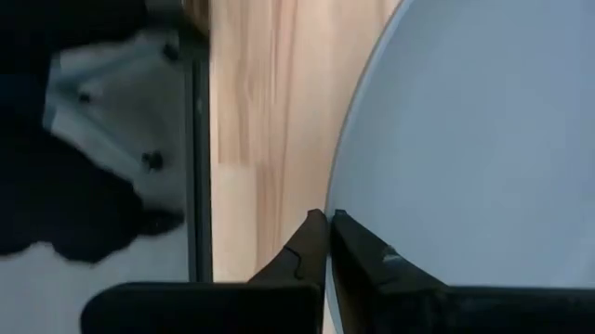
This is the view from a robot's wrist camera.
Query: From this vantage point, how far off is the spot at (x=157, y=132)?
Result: Approx. 26.1 cm
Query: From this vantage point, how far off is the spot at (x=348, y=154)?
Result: Approx. 11.5 cm
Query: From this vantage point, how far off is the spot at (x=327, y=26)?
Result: Approx. 24.0 cm
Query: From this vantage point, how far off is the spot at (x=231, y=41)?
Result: Approx. 24.6 cm
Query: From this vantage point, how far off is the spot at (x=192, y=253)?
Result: Approx. 25.5 cm
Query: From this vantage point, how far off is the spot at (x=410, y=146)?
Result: Approx. 12.5 cm
